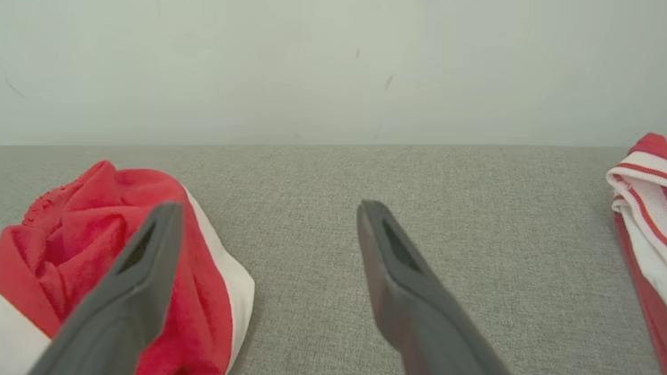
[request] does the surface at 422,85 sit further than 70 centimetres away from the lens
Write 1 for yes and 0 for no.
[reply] 0
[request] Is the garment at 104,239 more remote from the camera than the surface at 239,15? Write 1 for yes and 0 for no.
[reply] 0
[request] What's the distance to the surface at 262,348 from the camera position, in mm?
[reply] 213 millimetres
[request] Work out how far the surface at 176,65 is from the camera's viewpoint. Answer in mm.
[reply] 531 millimetres
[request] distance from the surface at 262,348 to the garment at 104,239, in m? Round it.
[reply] 0.09 metres
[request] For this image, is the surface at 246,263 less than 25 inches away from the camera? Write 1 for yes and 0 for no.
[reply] 1
